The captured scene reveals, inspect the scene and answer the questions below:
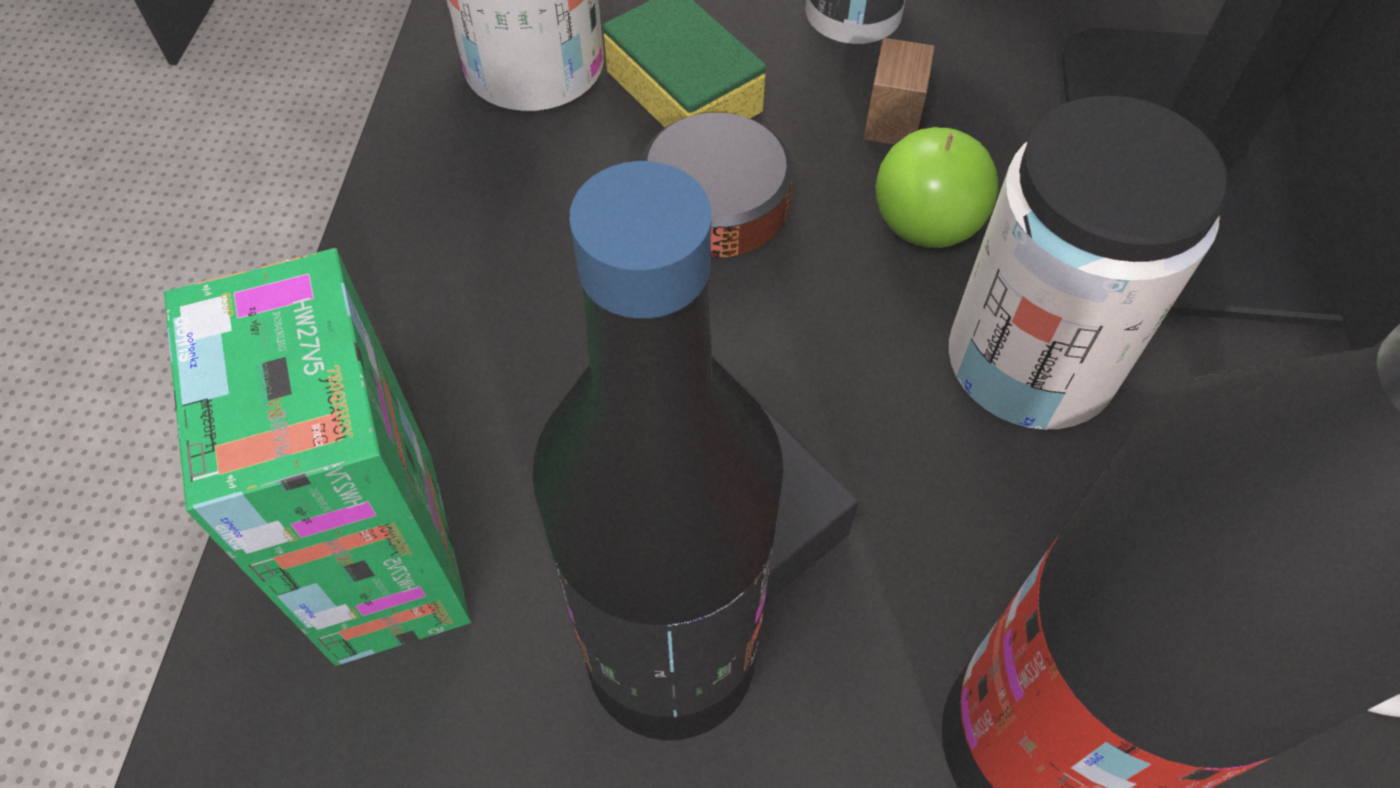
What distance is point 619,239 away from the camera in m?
0.22

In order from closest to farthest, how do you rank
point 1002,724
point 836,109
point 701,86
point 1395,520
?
1. point 1395,520
2. point 1002,724
3. point 701,86
4. point 836,109

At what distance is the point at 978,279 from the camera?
0.50m

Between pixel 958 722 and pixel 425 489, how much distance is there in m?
0.24

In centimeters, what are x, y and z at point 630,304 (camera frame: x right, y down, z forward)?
(-1.5, -1.9, 22.9)

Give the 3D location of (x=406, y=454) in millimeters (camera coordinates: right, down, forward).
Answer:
(-117, 24, 427)

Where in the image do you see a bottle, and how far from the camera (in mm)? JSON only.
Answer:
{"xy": [657, 467], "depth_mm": 280}

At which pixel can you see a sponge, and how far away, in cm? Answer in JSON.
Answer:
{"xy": [682, 62], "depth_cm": 62.9}

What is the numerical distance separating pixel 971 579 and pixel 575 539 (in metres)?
0.26

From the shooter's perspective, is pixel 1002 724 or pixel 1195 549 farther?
pixel 1002 724

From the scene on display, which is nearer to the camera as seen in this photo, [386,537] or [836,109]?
[386,537]

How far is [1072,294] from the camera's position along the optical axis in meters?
0.45

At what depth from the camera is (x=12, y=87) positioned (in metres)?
1.86

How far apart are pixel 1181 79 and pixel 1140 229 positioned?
301 mm

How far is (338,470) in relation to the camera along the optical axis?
0.35 m

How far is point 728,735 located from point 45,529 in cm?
130.7

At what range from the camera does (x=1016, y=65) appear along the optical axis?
2.237 ft

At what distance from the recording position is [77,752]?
4.188ft

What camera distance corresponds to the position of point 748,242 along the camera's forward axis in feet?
1.93
